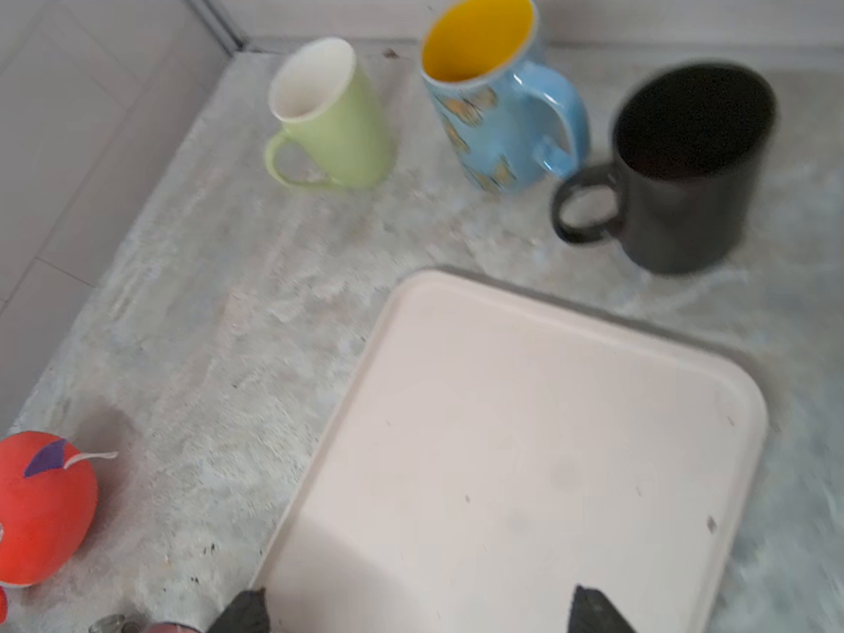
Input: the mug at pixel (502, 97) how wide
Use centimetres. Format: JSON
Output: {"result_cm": 8.3}
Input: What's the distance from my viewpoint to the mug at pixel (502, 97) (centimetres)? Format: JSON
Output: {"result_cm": 33.2}
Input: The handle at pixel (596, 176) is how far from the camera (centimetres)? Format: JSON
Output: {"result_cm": 30.4}
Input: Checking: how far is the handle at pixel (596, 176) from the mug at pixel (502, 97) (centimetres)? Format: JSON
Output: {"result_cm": 8.4}
